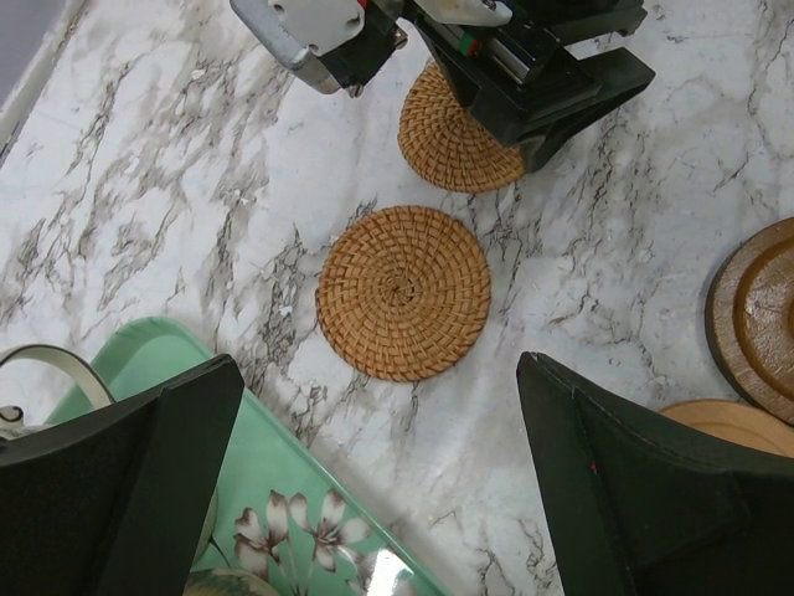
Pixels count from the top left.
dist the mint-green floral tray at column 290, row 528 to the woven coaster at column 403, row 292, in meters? 0.154
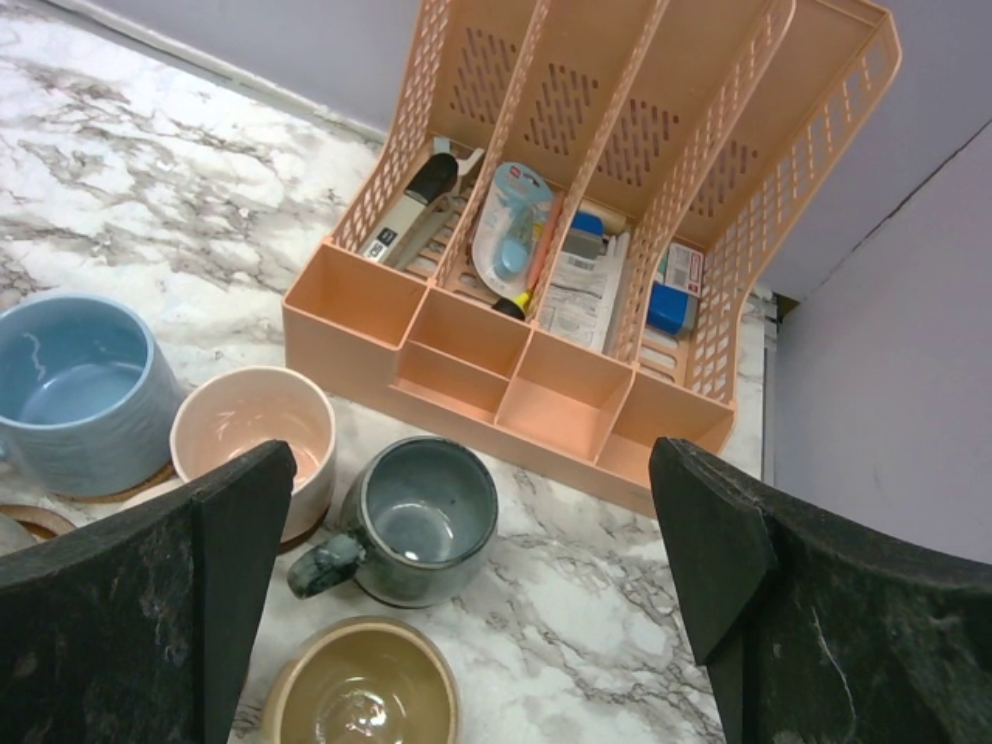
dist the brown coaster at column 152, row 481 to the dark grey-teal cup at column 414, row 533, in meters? 0.175
